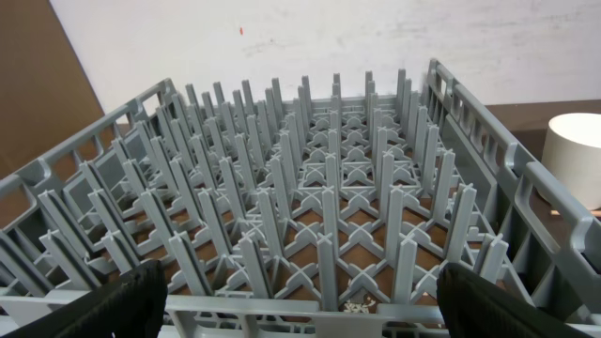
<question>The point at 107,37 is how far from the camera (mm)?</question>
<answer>581 millimetres</answer>
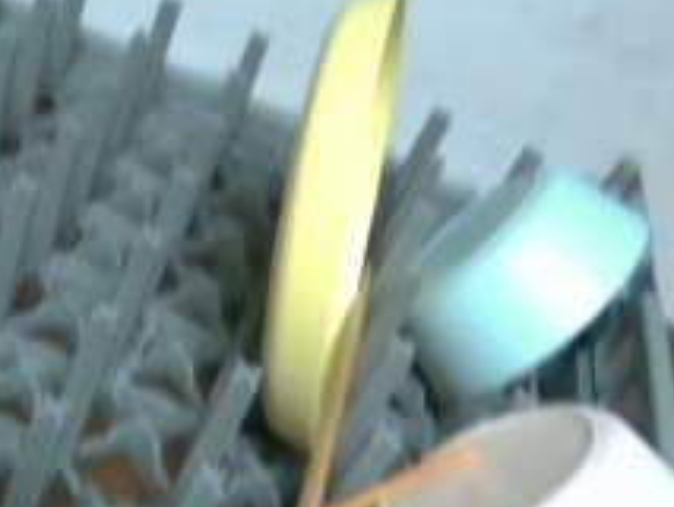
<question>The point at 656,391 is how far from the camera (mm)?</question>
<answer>439 millimetres</answer>
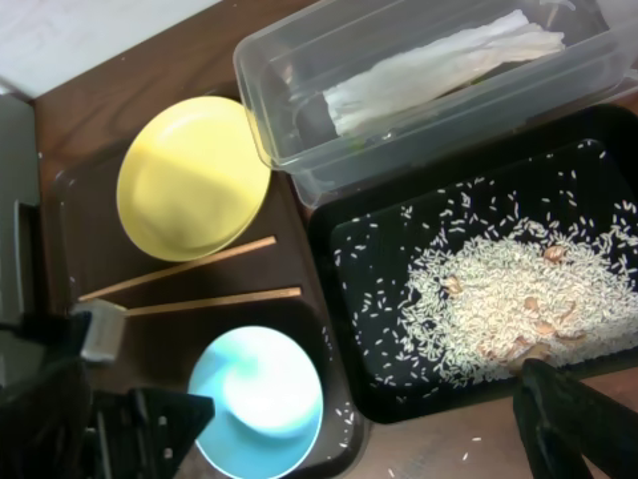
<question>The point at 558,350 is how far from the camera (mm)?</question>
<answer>339 millimetres</answer>
